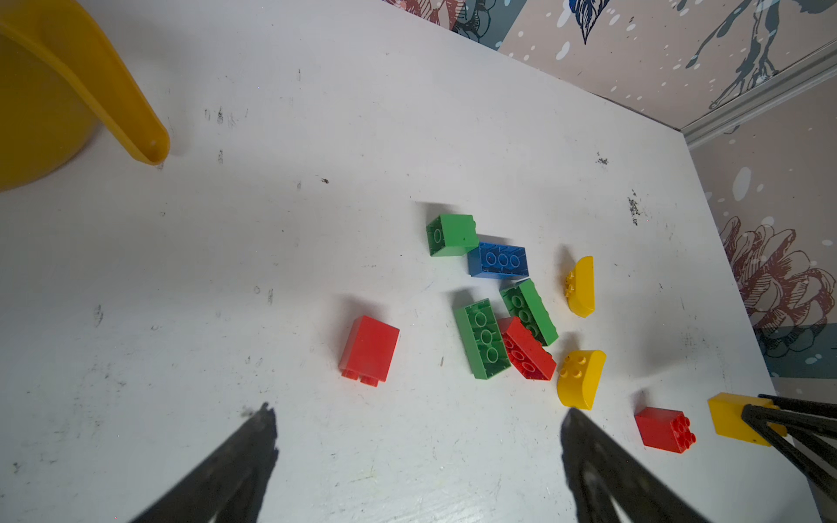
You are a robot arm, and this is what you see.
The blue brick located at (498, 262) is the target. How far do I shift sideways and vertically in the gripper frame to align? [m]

To line the gripper up with the blue brick located at (498, 262) in its own frame, it should move 0.086m to the right and 0.058m down.

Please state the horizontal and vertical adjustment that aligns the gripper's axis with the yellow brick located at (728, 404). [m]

To line the gripper up with the yellow brick located at (728, 404) in its own frame, it should move 0.309m to the right and 0.166m down.

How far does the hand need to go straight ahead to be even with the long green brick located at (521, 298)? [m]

Around 0.192m forward.

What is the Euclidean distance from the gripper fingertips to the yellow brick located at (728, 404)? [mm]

Around 375mm, I'd say.

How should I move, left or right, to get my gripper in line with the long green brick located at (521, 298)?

Going by the photo, right.

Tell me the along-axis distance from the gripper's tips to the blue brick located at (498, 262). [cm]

21.1cm along the approach axis.

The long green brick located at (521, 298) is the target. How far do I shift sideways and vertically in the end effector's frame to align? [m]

The gripper should go 0.109m to the right and 0.087m down.

